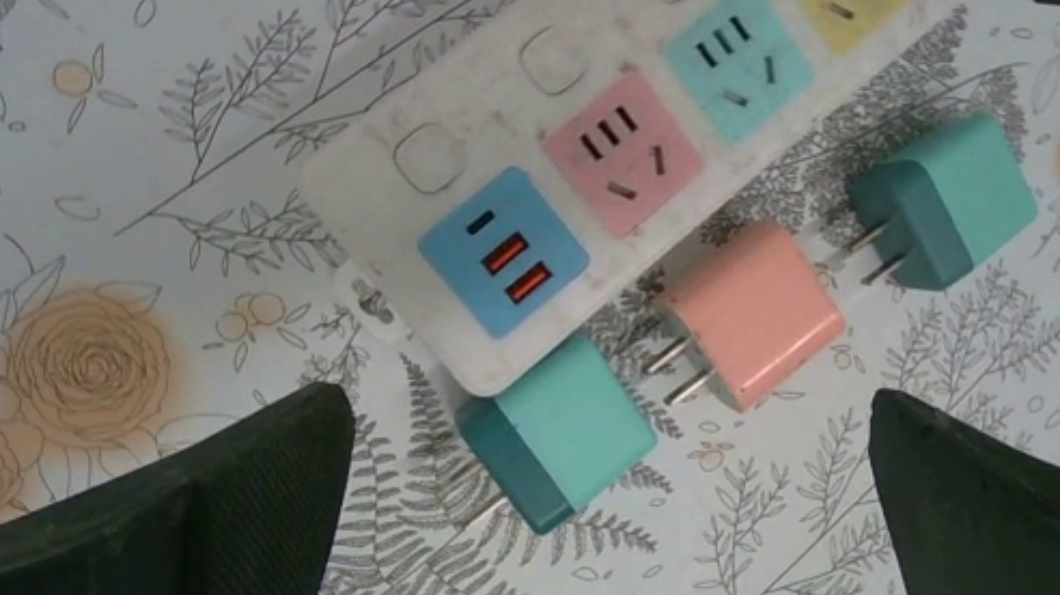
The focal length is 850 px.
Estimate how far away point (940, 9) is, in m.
0.249
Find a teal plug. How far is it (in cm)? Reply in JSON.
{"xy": [940, 208], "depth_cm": 25.9}
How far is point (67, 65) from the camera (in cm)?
22.0
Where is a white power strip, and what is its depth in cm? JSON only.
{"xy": [537, 167], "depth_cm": 22.4}
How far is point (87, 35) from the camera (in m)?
0.221
